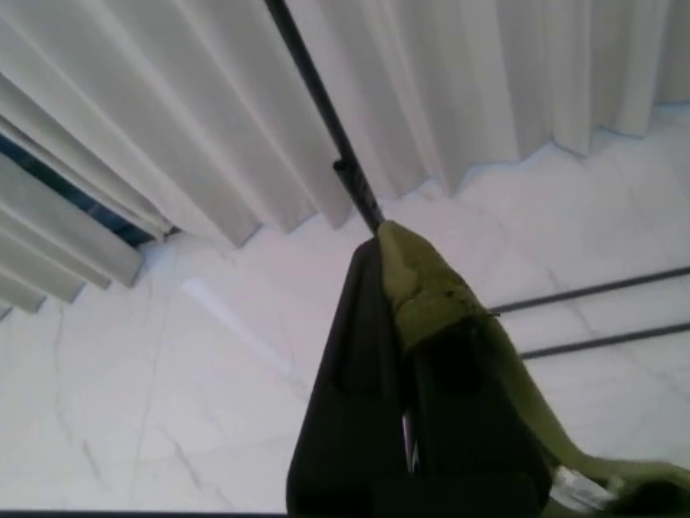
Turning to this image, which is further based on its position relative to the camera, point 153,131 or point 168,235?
point 168,235

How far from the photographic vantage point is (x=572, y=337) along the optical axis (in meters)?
1.17

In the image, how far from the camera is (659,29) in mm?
1115

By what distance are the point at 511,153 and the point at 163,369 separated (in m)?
1.36

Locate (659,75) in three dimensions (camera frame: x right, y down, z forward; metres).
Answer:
(0.845, -0.493, 1.239)

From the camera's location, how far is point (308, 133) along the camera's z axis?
1.41 m

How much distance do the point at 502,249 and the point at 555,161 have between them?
1.167 feet

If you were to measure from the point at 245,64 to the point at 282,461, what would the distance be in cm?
105.6

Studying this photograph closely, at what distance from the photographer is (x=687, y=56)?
1.25 metres

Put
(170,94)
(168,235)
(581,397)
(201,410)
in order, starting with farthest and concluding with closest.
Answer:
1. (168,235)
2. (201,410)
3. (170,94)
4. (581,397)

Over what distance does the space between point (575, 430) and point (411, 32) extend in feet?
3.35

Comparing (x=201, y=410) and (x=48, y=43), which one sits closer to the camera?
(x=48, y=43)

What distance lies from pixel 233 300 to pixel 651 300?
1260 mm

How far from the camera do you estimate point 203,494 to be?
51.57 inches

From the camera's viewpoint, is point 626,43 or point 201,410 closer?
point 626,43

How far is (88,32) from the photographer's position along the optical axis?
1139 mm

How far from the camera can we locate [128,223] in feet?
6.15

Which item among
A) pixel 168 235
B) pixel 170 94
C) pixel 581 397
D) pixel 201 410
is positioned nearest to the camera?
pixel 581 397

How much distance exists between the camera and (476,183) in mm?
1536

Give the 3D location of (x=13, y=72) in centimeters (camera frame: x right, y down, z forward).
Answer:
(-85.9, -48.4, 121.0)

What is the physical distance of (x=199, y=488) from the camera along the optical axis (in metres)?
1.32

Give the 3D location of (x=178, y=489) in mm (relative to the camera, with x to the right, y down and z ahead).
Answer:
(-479, 669, 1343)

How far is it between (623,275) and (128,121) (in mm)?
1421
